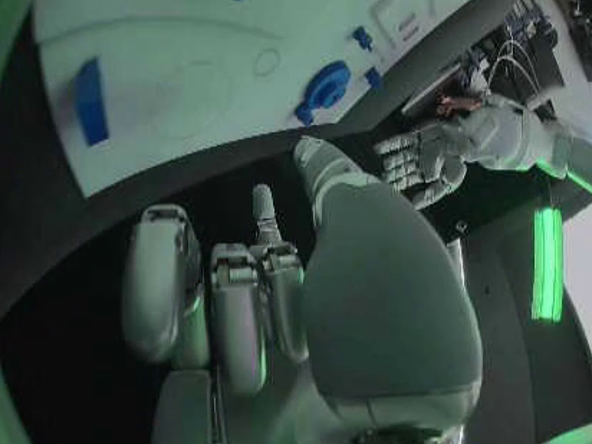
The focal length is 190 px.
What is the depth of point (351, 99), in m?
0.315
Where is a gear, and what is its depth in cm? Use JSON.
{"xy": [328, 89], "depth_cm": 20.0}
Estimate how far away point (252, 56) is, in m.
0.114
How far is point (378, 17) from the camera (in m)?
0.138
